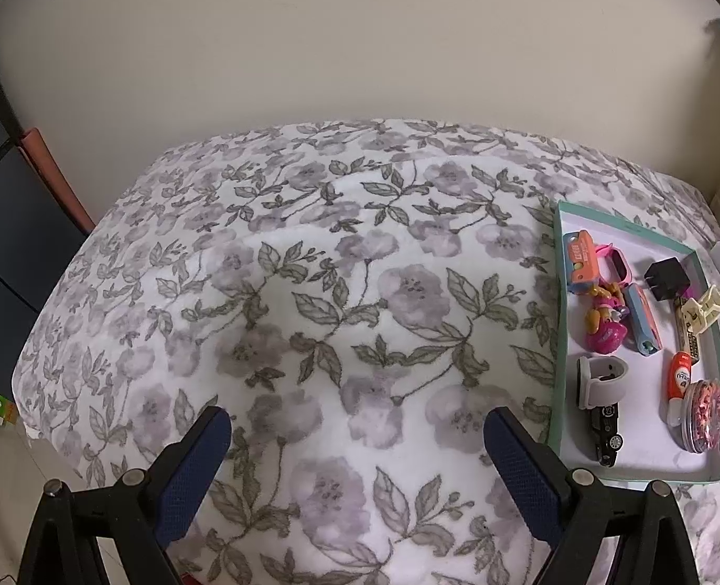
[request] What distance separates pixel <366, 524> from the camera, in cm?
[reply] The camera is 18.9 centimetres from pixel <366, 524>.
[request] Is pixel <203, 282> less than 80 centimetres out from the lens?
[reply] Yes
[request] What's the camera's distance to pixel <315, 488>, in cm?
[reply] Roughly 21.0 centimetres.
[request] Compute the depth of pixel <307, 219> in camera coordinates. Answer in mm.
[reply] Depth: 391 millimetres.
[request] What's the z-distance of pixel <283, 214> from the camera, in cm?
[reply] That's 40.4 centimetres.
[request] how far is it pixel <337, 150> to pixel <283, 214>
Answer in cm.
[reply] That's roughly 16.7 centimetres.
